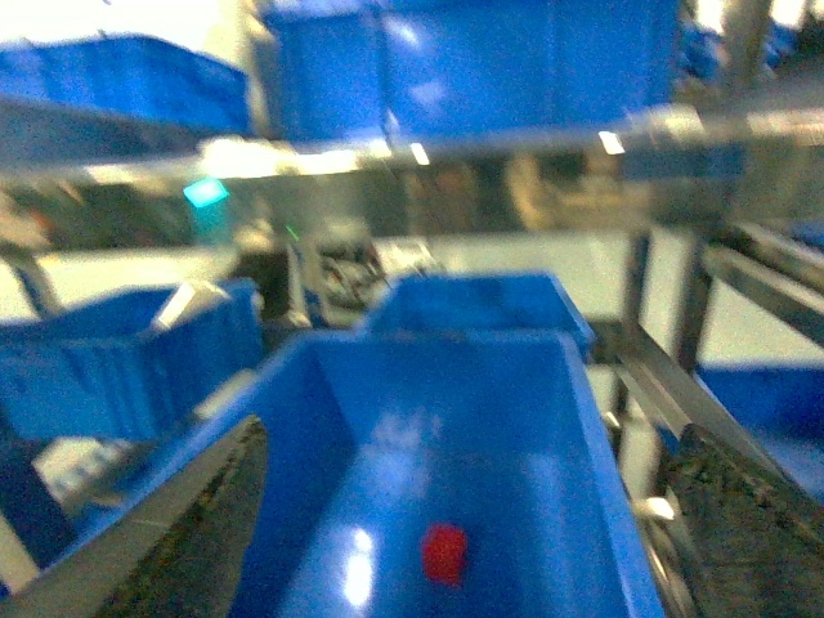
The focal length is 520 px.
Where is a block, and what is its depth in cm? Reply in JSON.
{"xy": [444, 555], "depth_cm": 48.9}
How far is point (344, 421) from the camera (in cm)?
71.4
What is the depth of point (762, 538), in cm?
7.6
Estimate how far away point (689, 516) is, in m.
0.094
